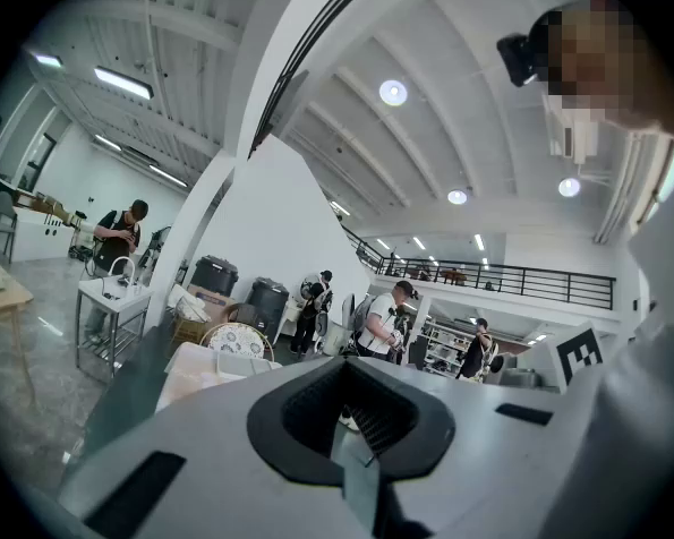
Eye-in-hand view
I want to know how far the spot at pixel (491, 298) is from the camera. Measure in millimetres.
3550 mm.
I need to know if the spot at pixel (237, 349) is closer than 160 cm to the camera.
Yes.
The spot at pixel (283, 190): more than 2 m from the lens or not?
Yes.
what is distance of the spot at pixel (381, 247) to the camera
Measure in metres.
9.588 m.
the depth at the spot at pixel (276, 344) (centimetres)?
280.2 cm.
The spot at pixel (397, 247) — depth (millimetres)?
9249 mm.
